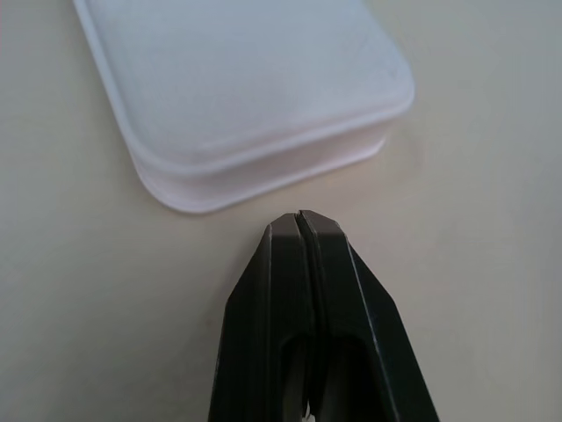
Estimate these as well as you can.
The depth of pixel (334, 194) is 0.11 metres.
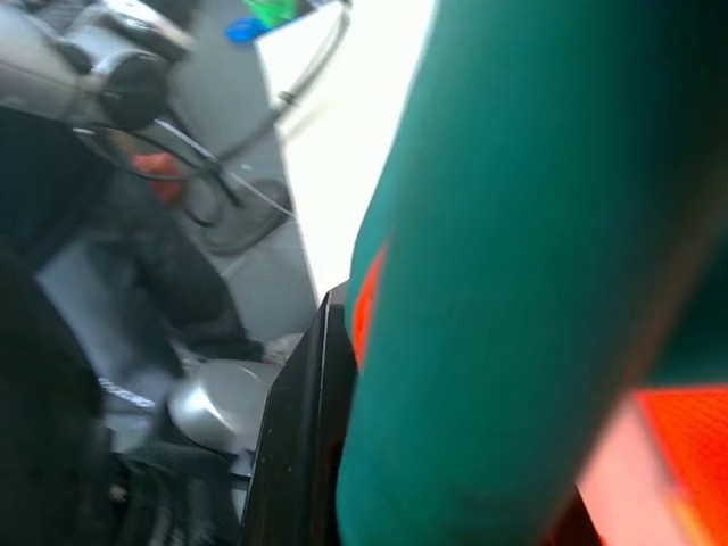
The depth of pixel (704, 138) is 0.04 metres.
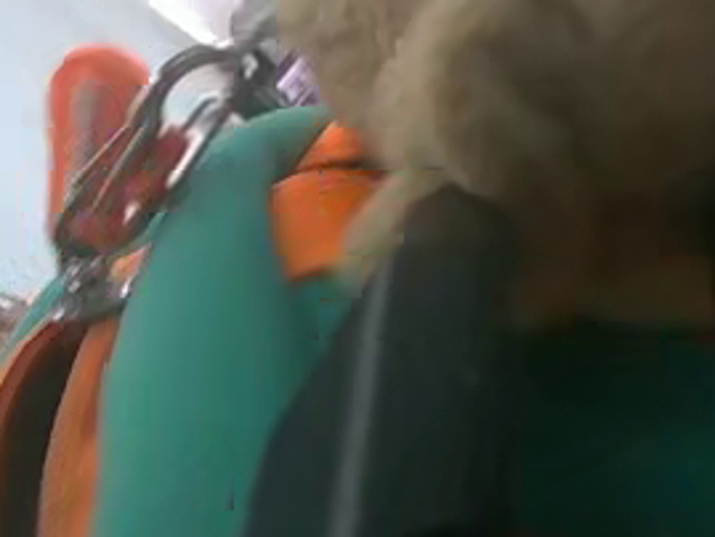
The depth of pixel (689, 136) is 0.08 metres.
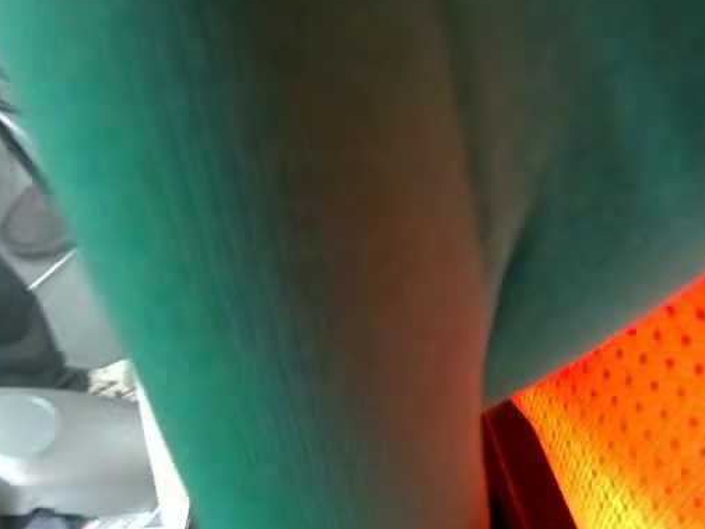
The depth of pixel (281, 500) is 0.05 metres.
